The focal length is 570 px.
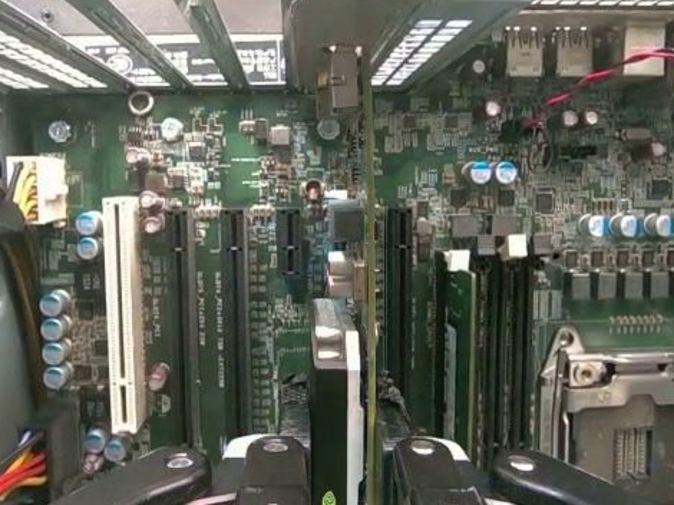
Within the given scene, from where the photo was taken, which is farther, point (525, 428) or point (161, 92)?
point (525, 428)

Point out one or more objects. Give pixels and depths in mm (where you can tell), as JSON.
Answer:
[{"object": "gpu", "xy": [347, 380]}, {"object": "empty CPU socket", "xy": [625, 415], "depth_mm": 230}]

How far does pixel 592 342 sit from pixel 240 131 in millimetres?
160

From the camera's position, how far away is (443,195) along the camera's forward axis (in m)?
0.217

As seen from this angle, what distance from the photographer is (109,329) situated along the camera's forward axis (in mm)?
203

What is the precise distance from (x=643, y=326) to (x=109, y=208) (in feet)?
0.685

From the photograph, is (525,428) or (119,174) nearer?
(119,174)

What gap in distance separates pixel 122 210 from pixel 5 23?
0.293 ft

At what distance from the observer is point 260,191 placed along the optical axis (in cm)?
21.1

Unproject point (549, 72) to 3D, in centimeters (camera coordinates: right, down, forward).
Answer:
(7.6, -6.5, 20.2)

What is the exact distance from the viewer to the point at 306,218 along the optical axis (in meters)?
0.214

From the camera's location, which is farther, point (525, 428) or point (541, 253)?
point (525, 428)

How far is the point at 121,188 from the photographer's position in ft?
0.678

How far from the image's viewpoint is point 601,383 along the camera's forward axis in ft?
0.746

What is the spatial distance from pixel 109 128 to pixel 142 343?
0.082 m

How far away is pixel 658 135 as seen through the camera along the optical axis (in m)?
0.221

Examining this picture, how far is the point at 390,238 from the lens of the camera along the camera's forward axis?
213 mm

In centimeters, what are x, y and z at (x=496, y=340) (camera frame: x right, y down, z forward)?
(6.1, 3.4, 22.2)
